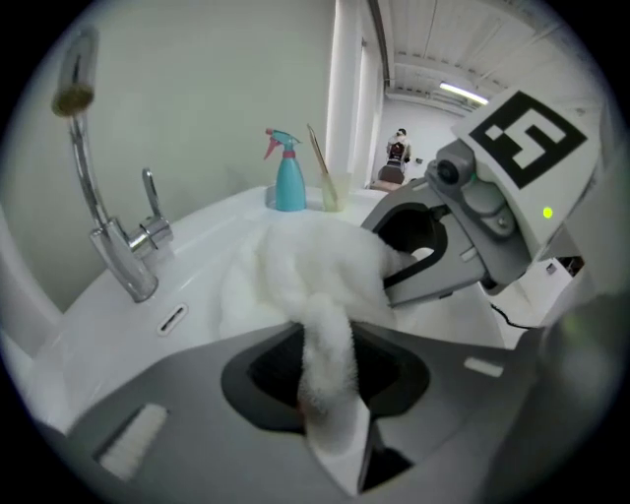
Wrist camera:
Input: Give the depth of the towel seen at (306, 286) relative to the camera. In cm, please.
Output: Approx. 10.5 cm
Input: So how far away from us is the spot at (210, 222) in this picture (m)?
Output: Approx. 0.253 m
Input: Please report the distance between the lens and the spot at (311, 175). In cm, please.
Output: Approx. 92.7 cm
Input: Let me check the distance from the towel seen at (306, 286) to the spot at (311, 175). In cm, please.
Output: Approx. 97.2 cm
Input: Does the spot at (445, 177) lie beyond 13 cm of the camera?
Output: No
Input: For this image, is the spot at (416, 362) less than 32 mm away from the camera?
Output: No
